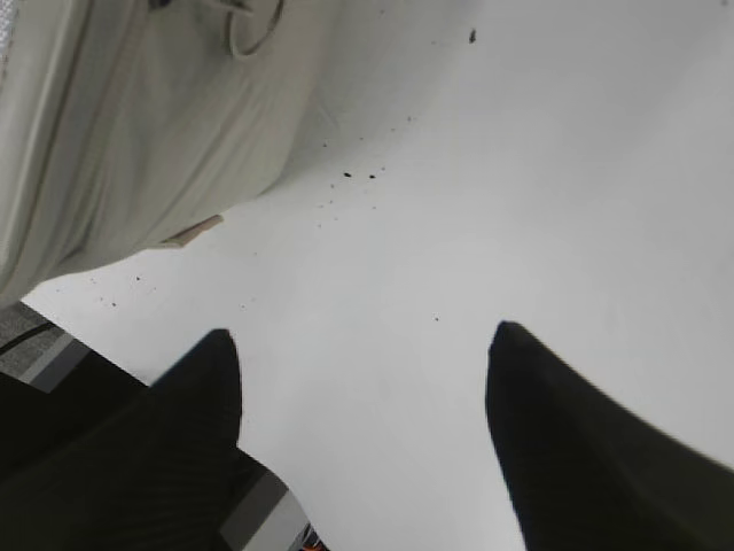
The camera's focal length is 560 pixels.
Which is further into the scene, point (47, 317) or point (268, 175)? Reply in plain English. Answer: Point (47, 317), by depth.
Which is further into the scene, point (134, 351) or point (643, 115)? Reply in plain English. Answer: Point (134, 351), by depth.
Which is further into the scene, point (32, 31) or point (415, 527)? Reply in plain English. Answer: Point (415, 527), by depth.
